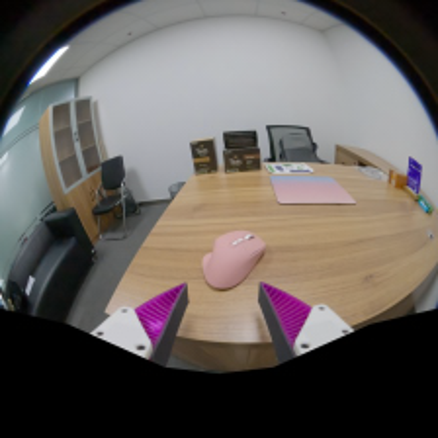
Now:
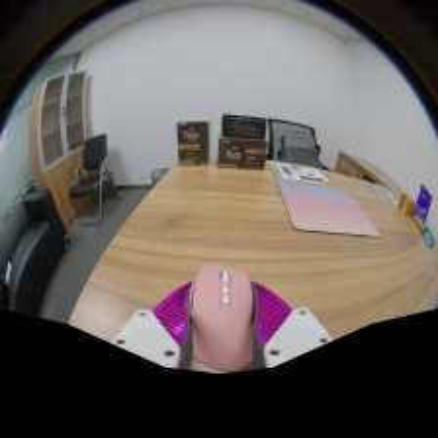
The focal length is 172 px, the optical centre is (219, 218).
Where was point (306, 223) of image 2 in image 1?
[288, 199]
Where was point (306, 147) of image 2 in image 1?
[302, 146]
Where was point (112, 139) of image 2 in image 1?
[128, 160]
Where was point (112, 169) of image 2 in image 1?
[131, 187]
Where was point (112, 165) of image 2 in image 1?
[131, 184]
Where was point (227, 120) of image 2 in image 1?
[227, 136]
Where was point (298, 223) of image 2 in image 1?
[282, 200]
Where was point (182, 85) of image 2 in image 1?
[186, 104]
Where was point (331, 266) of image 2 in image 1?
[305, 222]
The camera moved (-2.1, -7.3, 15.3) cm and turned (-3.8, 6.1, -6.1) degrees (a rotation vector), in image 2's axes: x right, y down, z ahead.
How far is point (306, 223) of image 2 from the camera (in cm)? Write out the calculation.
Same point in image 1: (288, 199)
Lens distortion: too large to triangulate
Depth by eye: about 30.3 cm
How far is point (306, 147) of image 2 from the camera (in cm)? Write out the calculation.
Same point in image 1: (302, 146)
Lens distortion: too large to triangulate
Depth by eye: about 108.0 cm
